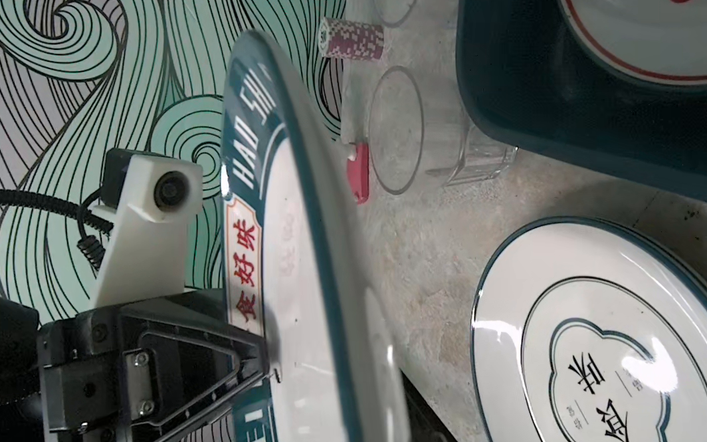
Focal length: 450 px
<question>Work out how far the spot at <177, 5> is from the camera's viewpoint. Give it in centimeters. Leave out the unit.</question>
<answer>60.2</answer>
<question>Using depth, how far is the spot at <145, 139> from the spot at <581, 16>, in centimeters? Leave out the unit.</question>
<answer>57.1</answer>
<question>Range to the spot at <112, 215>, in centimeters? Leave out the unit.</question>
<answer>25.7</answer>
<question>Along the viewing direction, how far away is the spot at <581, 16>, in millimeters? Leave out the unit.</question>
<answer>226</answer>
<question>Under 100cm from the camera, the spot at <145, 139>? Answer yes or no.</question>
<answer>yes</answer>
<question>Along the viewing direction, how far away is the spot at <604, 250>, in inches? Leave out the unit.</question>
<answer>9.4</answer>
